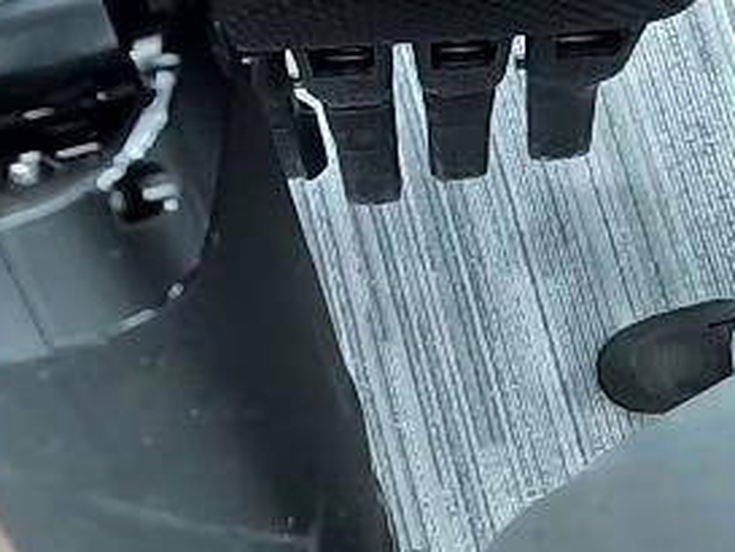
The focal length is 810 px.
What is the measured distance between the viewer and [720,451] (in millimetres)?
132

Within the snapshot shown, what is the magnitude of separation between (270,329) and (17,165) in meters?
0.025

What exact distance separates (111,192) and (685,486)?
0.096 metres

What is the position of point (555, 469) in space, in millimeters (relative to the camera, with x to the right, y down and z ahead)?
(137, 140, 604)

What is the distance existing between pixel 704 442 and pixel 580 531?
3.1 centimetres

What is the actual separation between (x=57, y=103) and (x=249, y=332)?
0.079 ft

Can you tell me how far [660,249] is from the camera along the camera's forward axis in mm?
581

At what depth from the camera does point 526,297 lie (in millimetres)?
618

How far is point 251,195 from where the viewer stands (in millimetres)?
68

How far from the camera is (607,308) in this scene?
1.949 feet

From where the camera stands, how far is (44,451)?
0.070 meters

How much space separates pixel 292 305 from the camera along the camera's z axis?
7.5 cm

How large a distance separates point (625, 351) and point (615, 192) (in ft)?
0.378

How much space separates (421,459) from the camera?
64.5cm

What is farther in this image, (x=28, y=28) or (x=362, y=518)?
(x=362, y=518)

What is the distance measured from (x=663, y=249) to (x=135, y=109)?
0.567 meters

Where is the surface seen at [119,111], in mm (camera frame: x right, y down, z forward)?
(-19, -13, 62)

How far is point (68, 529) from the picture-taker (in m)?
0.076

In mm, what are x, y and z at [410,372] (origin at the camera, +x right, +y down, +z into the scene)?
(34, 76, 652)
